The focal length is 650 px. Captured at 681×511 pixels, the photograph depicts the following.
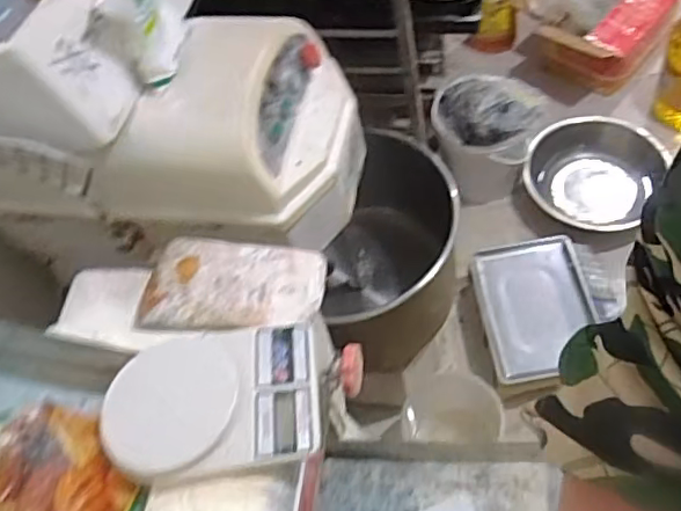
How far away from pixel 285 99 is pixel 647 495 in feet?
2.531

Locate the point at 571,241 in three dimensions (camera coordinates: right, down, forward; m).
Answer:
(0.569, -0.036, 1.538)

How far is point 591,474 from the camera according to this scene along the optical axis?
309 millimetres

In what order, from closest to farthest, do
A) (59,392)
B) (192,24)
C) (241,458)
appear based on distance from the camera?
(241,458)
(59,392)
(192,24)

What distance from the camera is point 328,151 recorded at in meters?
0.988

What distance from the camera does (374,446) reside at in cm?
105.1

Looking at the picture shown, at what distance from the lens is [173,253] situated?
2.862ft

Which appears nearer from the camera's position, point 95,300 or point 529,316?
point 95,300

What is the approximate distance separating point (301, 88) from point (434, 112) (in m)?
0.752

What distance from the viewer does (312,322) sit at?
78.1 centimetres

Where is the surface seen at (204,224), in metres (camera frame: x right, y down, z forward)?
(-0.194, -0.050, 0.994)

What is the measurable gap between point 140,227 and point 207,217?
11.6 centimetres

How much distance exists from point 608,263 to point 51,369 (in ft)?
4.034

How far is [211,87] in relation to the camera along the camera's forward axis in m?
0.912

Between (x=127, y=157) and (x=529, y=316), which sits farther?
(x=529, y=316)

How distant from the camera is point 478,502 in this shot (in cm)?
99.1

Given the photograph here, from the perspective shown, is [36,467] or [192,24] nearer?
[36,467]

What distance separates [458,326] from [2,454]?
104.0 cm

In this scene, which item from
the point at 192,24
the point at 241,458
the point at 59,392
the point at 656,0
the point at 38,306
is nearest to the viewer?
the point at 241,458

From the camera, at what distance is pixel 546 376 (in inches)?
54.39

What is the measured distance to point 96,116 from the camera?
859 millimetres

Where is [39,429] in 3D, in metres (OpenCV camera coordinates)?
(-0.294, 0.170, 0.713)

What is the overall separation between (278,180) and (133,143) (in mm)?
190
